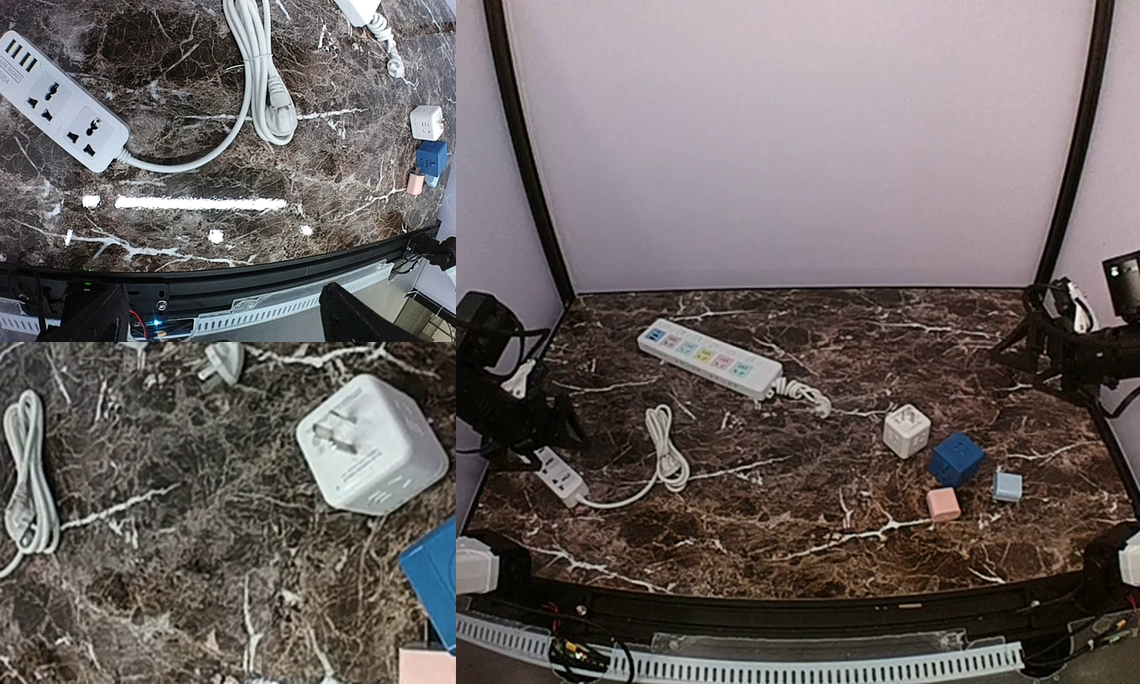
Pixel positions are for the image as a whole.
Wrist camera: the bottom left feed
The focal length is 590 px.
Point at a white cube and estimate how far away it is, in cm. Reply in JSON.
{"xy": [371, 444], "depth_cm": 29.7}
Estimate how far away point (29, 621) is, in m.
0.568
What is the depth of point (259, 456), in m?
0.417
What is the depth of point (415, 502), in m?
0.342
